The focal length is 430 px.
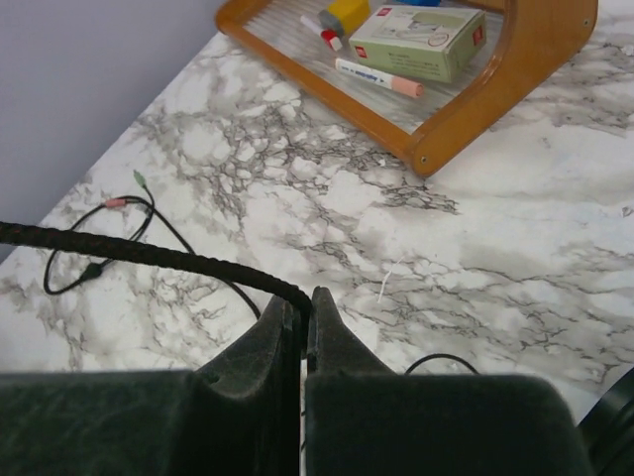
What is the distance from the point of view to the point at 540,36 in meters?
0.313

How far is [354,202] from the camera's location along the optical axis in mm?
368

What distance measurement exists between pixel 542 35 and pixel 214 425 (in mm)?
367

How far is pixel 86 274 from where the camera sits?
49.2 centimetres

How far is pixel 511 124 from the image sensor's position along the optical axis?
33.7cm

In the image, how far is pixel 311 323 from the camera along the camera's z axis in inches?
4.21

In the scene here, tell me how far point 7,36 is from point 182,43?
25.1cm

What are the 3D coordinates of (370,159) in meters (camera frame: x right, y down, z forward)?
(0.049, -0.071, 0.388)

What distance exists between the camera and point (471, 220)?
30.8cm

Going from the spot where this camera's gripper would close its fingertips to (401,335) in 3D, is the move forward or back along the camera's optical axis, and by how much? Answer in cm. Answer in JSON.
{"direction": "forward", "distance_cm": 13.6}

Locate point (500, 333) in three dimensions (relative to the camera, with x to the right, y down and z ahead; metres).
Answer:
(0.111, 0.058, 0.257)

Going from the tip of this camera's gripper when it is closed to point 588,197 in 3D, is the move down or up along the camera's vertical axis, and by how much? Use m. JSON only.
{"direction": "up", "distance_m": 0.046}

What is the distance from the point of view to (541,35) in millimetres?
314

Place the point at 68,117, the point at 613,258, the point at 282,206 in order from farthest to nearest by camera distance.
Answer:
1. the point at 68,117
2. the point at 282,206
3. the point at 613,258

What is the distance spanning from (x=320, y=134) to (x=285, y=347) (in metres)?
0.371

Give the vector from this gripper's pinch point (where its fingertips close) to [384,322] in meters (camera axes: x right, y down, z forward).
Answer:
(0.050, 0.039, 0.146)

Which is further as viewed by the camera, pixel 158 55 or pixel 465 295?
pixel 158 55

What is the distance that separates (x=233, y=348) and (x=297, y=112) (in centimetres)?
41.9

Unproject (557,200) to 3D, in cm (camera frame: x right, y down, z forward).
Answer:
(16.2, -2.5, 28.5)

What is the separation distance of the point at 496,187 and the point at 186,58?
0.624 metres

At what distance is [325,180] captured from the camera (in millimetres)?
399

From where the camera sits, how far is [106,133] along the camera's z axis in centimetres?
69.9

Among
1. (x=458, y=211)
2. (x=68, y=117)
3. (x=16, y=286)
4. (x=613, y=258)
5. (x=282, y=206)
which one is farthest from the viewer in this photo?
(x=68, y=117)

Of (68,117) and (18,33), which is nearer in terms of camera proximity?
(18,33)

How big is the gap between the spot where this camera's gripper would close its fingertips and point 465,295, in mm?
166

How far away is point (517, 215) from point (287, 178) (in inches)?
8.57

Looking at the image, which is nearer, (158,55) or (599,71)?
(599,71)
